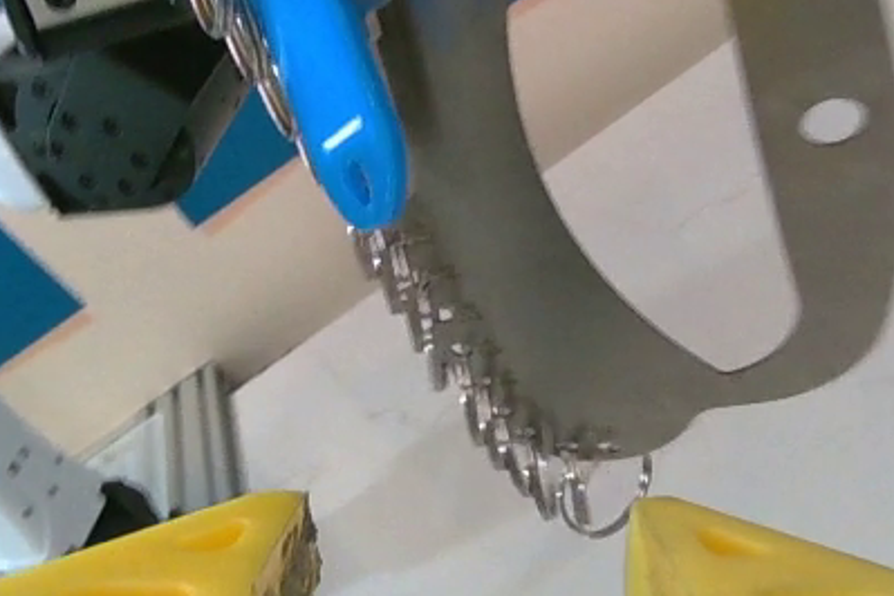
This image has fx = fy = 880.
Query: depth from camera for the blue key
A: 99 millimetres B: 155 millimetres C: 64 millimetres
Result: A: 99 millimetres
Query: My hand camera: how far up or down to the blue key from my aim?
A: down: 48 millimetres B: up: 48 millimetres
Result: B: up: 48 millimetres
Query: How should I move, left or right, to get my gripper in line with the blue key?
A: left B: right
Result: A: left
